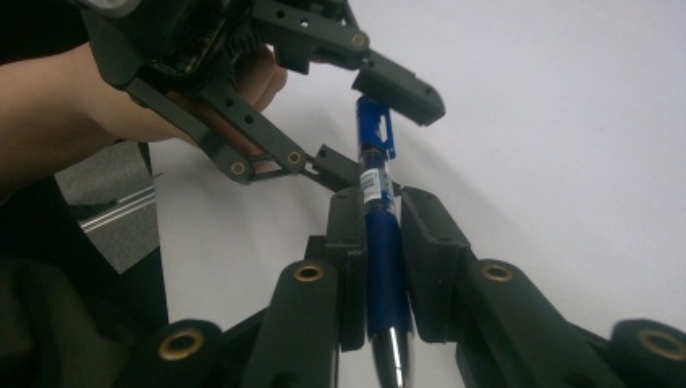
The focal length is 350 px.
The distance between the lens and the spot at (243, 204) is two hundred thirty-one millimetres.
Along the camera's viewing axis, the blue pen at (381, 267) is eighty-six millimetres out.
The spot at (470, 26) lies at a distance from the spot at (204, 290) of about three hundred eleven millimetres.
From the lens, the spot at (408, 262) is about eighty-five millimetres away.
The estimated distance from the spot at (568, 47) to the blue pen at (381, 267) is two hundred ninety-two millimetres.
